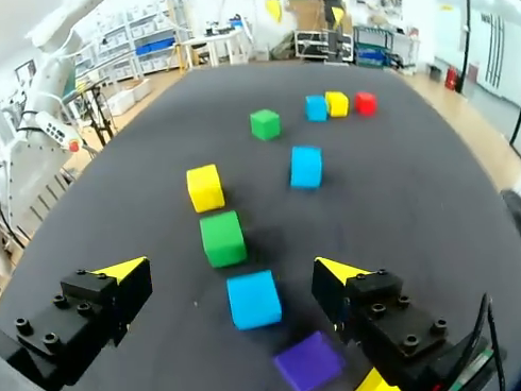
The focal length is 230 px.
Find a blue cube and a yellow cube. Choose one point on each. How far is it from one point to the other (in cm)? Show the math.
Blue cube: pixel (252, 293), depth: about 12.7 cm
Yellow cube: pixel (205, 190), depth: about 20.6 cm
Gap in the image plane: about 7.3 cm
Depth gap = 20.6 - 12.7 = 7.9 cm
Total distance = sqrt(gap in the image plane^2 + depth gap^2) = sqrt(7.3^2 + 7.9^2) = 10.8 cm
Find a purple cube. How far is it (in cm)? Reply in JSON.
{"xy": [309, 364], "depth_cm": 8.7}
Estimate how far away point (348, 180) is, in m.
0.229
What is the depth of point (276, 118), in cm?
29.2
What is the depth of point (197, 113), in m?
0.401
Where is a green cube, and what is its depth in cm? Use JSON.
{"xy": [222, 233], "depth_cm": 16.4}
